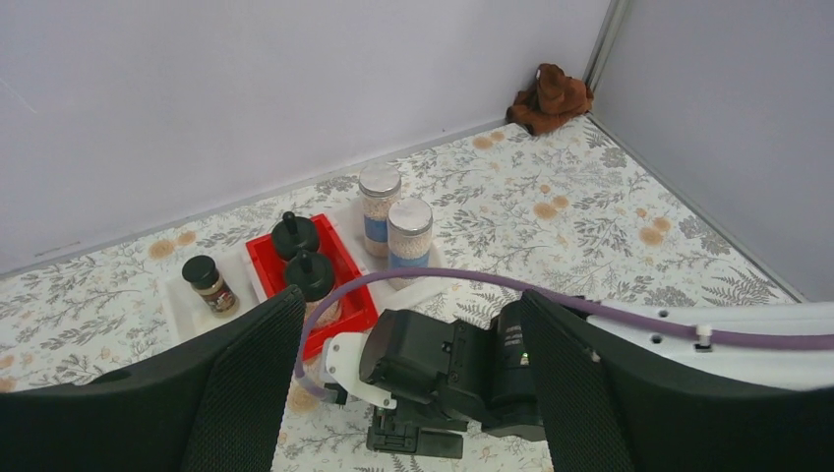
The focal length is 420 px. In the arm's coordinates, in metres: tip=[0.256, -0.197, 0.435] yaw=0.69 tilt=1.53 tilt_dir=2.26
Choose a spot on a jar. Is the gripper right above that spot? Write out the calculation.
Jar: at (381, 182)
Where the gripper would land: below the image
Gap right in the image ≈ -0.043 m
Gap up in the image ≈ 0.333 m
Image right, in the arm's axes = (cos(yaw), sin(yaw)) = (cos(0.69), sin(0.69)) = (0.771, 0.637)
Image up, in the arm's axes = (-sin(yaw), cos(yaw)) = (-0.637, 0.771)
Move = gap right × image right + gap up × image up = -0.043 × (0.771, 0.637) + 0.333 × (-0.637, 0.771) = (-0.245, 0.229) m
Goal = tip + move = (0.256, -0.197) + (-0.245, 0.229) = (0.011, 0.032) m
Length of the move = √((-0.245)² + 0.229²) = 0.335 m
Lined up (within 0.02 m)? 0.335 ≥ 0.02, so no
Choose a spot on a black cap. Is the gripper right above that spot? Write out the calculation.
Black cap: at (293, 231)
Where the gripper would land: below the image
Gap right in the image ≈ -0.156 m
Gap up in the image ≈ 0.271 m
Image right, in the arm's axes = (cos(yaw), sin(yaw)) = (cos(0.69), sin(0.69)) = (0.771, 0.637)
Image up, in the arm's axes = (-sin(yaw), cos(yaw)) = (-0.637, 0.771)
Move = gap right × image right + gap up × image up = -0.156 × (0.771, 0.637) + 0.271 × (-0.637, 0.771) = (-0.293, 0.110) m
Goal = tip + move = (0.256, -0.197) + (-0.293, 0.110) = (-0.037, -0.087) m
Length of the move = √((-0.293)² + 0.110²) = 0.313 m
Lined up (within 0.02 m)? 0.313 ≥ 0.02, so no
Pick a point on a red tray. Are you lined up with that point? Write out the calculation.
Red tray: at (360, 315)
Where the gripper would land: below the image
Gap right in the image ≈ -0.068 m
Gap up in the image ≈ 0.192 m
Image right, in the arm's axes = (cos(yaw), sin(yaw)) = (cos(0.69), sin(0.69)) = (0.771, 0.637)
Image up, in the arm's axes = (-sin(yaw), cos(yaw)) = (-0.637, 0.771)
Move = gap right × image right + gap up × image up = -0.068 × (0.771, 0.637) + 0.192 × (-0.637, 0.771) = (-0.175, 0.105) m
Goal = tip + move = (0.256, -0.197) + (-0.175, 0.105) = (0.081, -0.092) m
Length of the move = √((-0.175)² + 0.105²) = 0.204 m
Lined up (within 0.02 m)? 0.204 ≥ 0.02, so no
